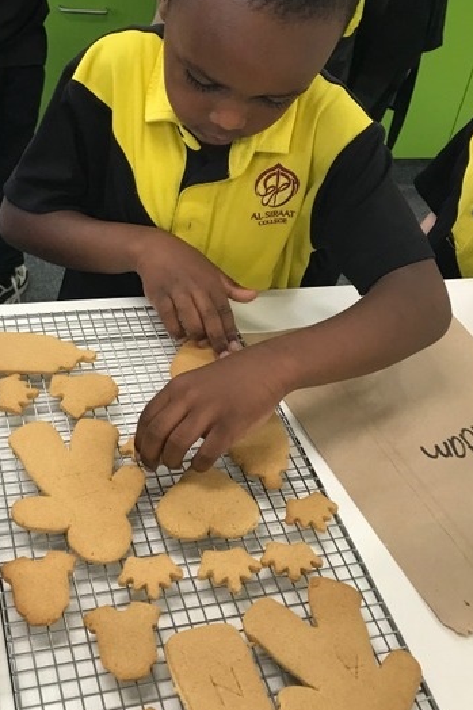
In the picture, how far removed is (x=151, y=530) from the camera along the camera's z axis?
0.65m

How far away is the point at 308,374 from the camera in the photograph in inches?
30.4

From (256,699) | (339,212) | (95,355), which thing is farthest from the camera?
(339,212)

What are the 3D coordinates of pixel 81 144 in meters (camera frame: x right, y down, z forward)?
(-0.17, -0.24, 0.92)

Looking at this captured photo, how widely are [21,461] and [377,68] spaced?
5.24ft

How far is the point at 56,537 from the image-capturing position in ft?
2.05

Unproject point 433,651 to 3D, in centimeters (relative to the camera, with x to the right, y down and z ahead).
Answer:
(14, 21, 63)

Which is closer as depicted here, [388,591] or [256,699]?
[256,699]

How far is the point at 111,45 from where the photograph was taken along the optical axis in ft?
2.90

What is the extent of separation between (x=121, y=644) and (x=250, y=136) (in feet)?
1.69

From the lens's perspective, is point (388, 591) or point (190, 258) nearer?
point (388, 591)

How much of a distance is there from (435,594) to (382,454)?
0.15 metres

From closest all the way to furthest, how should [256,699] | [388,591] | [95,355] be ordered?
1. [256,699]
2. [388,591]
3. [95,355]

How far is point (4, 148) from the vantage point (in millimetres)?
1870

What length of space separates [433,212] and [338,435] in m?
0.73

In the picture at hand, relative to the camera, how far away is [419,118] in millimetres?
2772

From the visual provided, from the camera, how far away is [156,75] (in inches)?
34.3

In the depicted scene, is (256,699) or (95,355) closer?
(256,699)

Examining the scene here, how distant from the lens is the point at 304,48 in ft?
2.20

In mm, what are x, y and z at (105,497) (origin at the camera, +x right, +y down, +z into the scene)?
(-101, 109, 641)

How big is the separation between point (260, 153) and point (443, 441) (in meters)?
0.35

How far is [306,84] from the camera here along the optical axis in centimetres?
71

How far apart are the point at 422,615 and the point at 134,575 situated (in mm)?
221
